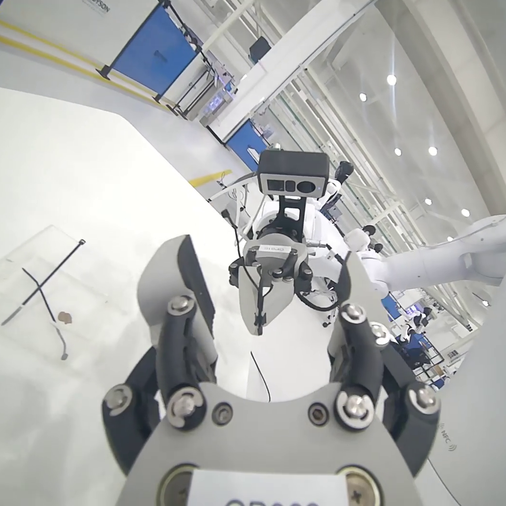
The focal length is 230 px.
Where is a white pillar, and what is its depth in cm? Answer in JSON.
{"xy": [328, 18], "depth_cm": 319.2}
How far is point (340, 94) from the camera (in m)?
4.53
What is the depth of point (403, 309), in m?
4.67
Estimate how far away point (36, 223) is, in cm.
23.9
